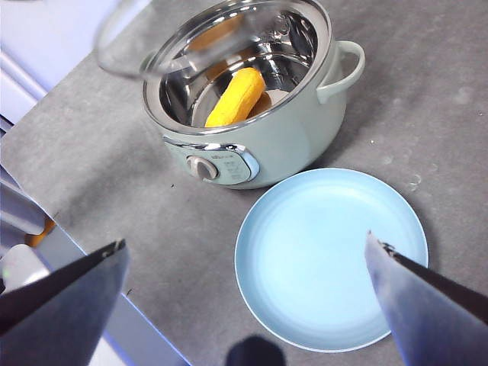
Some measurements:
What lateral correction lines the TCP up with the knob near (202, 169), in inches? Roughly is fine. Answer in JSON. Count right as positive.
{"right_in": -2}
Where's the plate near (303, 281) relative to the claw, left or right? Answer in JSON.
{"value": "right"}
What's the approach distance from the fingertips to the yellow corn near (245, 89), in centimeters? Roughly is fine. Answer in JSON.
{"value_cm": 34}
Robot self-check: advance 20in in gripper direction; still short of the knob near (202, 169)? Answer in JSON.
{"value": false}
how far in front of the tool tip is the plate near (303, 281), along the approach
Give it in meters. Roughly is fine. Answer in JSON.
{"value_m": 0.19}
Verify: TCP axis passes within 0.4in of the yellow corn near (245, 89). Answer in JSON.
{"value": false}
